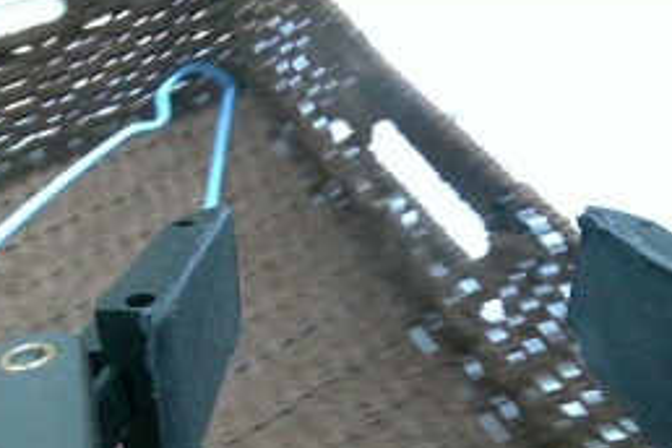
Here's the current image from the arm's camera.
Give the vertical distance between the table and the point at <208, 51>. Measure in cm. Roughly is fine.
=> ~3 cm
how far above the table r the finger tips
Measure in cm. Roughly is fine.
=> ~16 cm
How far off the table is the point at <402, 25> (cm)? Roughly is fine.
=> ~0 cm
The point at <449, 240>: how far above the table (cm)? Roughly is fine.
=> ~6 cm
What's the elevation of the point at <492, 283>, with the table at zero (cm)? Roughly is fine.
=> ~7 cm
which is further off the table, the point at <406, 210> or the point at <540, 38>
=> the point at <406, 210>
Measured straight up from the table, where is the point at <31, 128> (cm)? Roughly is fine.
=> ~2 cm
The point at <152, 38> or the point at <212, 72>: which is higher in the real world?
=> the point at <152, 38>
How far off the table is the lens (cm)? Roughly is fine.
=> ~25 cm
